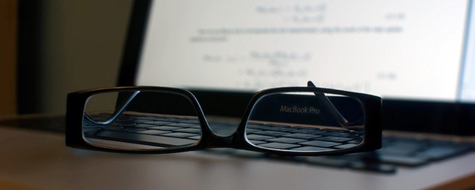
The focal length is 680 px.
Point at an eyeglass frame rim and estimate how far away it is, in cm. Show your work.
Location: (214, 138)
Edge pixels: (68, 120), (381, 125)
Size in pixels = sqrt((381 - 68)**2 + (125 - 120)**2) = 313 px
Real size ~ 13.8 cm
Distance = focal length * real size / size in pixels = 680 * 13.8 / 313 = 30.0 cm
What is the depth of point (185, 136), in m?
0.303
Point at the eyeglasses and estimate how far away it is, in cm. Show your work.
Location: (253, 131)
Edge pixels: (66, 119), (379, 124)
Size in pixels = sqrt((379 - 66)**2 + (124 - 119)**2) = 313 px
Real size ~ 13.9 cm
Distance = focal length * real size / size in pixels = 680 * 13.9 / 313 = 30.2 cm
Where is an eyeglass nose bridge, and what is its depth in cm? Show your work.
Location: (219, 140)
Edge pixels: (201, 138), (242, 142)
Size in pixels = sqrt((242 - 201)**2 + (142 - 138)**2) = 41 px
Real size ~ 1.8 cm
Distance = focal length * real size / size in pixels = 680 * 1.8 / 41 = 29.9 cm
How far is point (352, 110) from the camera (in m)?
0.299
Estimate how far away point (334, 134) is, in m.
0.301
